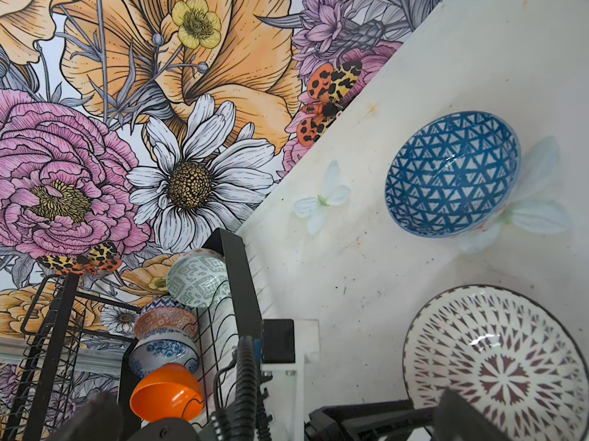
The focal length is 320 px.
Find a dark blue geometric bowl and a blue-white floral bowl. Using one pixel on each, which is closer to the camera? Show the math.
Dark blue geometric bowl: at (452, 175), depth ≈ 33.9 cm
Blue-white floral bowl: at (167, 346), depth ≈ 54.4 cm
Compare the depths: 33.9 < 54.4
Closer to the camera: dark blue geometric bowl
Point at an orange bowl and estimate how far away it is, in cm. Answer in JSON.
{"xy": [167, 394], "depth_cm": 53.1}
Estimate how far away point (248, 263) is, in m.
0.55
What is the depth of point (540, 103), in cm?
31.0
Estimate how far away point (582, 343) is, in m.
0.23
